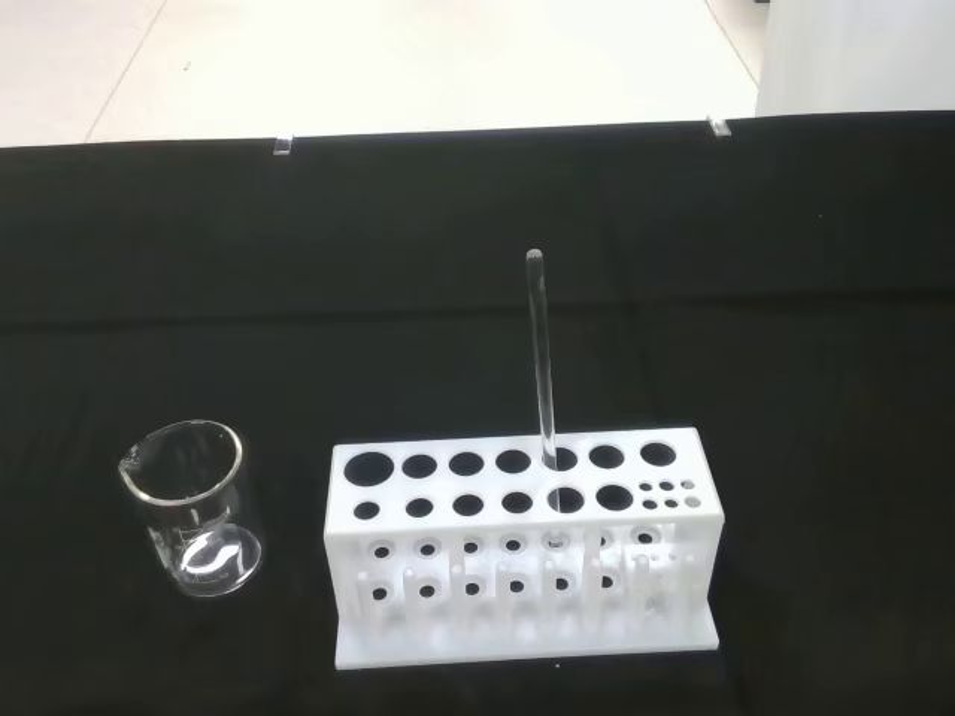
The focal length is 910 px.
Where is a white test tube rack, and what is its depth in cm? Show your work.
Pixel: (520, 555)
Endpoints: (328, 555), (720, 533)
Apparent size = sqrt((720 - 328)^2 + (555 - 533)^2) = 393 px
True size ≈ 22.6 cm
Depth = focal length * true size / apparent size = 910 * 22.6 / 393 = 52.3 cm
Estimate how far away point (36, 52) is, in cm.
303.6
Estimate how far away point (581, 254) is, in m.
0.871
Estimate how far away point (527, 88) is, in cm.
286.1
